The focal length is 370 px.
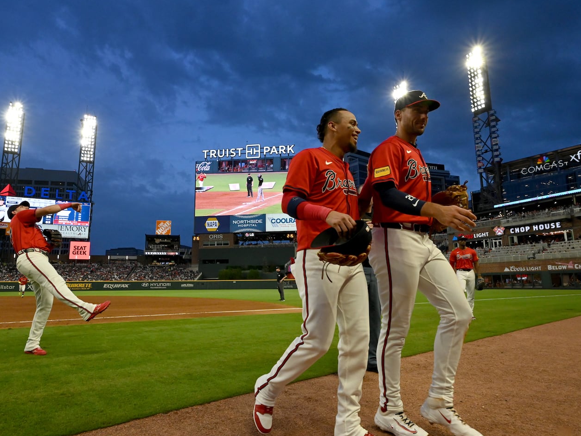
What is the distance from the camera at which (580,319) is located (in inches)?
345

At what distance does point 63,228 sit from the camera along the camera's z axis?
44.1 meters

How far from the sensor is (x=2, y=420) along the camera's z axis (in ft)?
8.37

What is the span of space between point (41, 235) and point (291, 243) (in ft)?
143

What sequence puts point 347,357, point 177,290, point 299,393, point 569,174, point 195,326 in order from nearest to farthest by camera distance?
point 347,357, point 299,393, point 195,326, point 177,290, point 569,174

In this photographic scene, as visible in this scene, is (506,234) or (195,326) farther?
(506,234)

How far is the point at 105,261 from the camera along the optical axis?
60867 millimetres

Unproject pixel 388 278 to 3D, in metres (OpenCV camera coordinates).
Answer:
(0.72, 0.45, 2.75)

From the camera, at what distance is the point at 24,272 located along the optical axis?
15.9 feet

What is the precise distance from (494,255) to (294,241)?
2141cm

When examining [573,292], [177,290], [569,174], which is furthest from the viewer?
[569,174]

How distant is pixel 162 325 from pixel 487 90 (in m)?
54.8

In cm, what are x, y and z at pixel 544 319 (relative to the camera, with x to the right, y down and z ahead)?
(582, 234, 875)

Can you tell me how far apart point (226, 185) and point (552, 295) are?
119ft

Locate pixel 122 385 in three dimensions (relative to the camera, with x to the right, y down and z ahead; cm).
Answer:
(-161, 160, 345)

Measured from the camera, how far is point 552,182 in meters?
47.3

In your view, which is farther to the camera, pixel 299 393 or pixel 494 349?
pixel 494 349

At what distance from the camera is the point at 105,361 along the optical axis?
444cm

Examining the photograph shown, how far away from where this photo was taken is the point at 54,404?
2.89m

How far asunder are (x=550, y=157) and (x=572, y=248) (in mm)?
19547

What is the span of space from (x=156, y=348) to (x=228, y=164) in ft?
148

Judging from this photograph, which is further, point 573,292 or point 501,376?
point 573,292

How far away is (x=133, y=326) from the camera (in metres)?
7.67
